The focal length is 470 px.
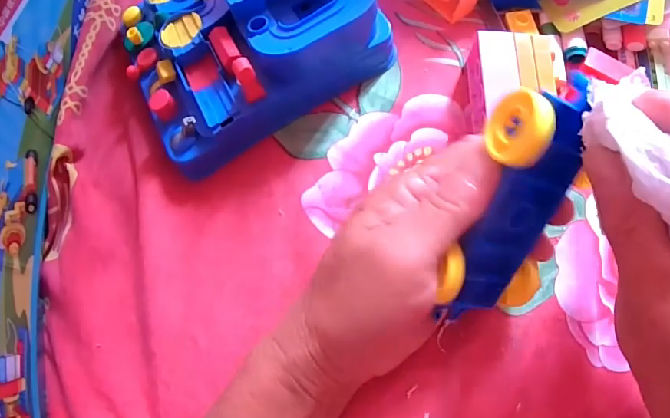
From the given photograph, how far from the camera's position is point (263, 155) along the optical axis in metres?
0.254

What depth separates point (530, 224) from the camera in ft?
0.565

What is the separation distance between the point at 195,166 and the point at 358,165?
8.6 cm

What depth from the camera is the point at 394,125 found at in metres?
0.248

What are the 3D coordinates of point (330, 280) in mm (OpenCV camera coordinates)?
(-2, 25, 168)

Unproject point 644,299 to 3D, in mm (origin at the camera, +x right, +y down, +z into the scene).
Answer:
(94, 25, 119)

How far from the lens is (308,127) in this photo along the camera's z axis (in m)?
0.255

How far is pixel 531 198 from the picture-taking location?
0.167 metres

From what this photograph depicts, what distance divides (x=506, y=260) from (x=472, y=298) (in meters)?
0.021

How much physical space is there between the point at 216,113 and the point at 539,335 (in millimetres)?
193

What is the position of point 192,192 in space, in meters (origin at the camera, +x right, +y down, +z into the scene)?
(-0.079, -0.011, 0.252)

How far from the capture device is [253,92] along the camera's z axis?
232 millimetres

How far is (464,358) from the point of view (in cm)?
20.6

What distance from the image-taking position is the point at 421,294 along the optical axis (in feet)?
0.523

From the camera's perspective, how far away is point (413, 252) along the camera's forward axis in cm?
15.7
